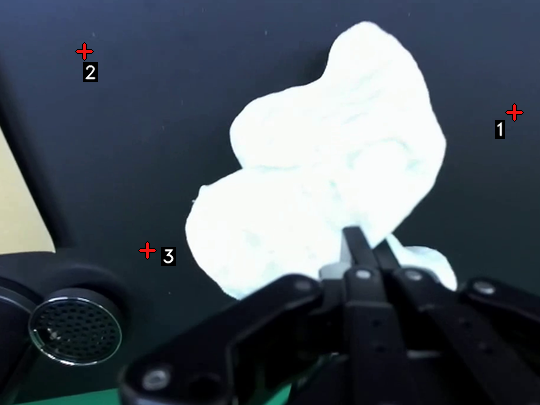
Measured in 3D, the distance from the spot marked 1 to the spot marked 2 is 38.4 cm.
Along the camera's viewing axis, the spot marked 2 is 35.9 cm out.
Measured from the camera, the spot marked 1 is 40.2 cm away.
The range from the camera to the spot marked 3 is 44.6 cm.
